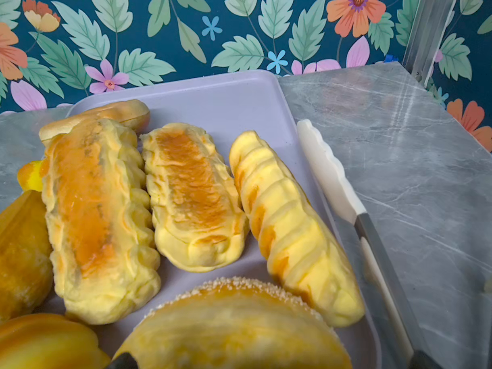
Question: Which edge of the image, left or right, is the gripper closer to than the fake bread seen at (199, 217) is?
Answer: Right.

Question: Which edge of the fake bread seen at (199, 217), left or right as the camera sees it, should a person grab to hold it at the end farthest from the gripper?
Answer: Left.

